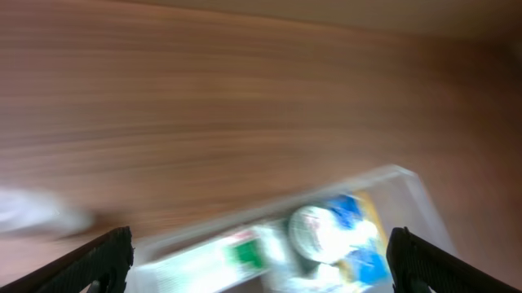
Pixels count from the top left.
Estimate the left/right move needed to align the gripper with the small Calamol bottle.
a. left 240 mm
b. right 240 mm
a.
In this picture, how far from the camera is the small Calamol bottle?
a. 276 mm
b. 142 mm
a.
